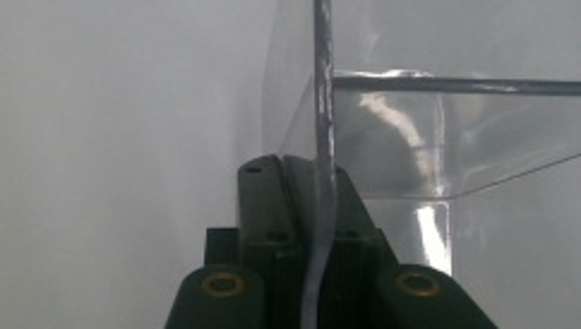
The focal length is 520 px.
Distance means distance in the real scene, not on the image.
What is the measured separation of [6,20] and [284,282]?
155mm

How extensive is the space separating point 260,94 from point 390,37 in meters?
0.054

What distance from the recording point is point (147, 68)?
0.179 meters

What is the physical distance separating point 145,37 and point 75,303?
0.094m

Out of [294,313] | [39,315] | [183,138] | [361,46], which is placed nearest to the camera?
[294,313]

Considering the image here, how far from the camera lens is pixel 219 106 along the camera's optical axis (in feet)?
0.590

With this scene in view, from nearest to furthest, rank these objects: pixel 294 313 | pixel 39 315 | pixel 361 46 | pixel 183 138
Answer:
1. pixel 294 313
2. pixel 39 315
3. pixel 183 138
4. pixel 361 46

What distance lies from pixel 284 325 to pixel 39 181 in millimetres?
119

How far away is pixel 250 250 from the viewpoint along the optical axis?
0.079m

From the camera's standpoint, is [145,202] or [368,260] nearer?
[368,260]

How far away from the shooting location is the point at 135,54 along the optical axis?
179 mm

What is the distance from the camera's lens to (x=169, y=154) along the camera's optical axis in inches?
6.80

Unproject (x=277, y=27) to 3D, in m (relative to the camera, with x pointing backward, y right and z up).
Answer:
(-0.171, -0.005, 0.045)

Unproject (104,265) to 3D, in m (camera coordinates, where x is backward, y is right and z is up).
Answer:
(-0.160, -0.059, -0.032)

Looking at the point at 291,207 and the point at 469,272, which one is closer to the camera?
the point at 291,207

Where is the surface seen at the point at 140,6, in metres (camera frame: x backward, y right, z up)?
(-0.184, -0.055, 0.057)

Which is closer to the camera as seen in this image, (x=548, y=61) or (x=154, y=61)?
(x=154, y=61)

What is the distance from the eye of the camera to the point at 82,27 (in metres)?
0.178

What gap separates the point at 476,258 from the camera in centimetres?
18.3

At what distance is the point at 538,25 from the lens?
210mm

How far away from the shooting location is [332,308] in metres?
0.079

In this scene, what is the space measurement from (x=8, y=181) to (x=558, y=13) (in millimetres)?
210
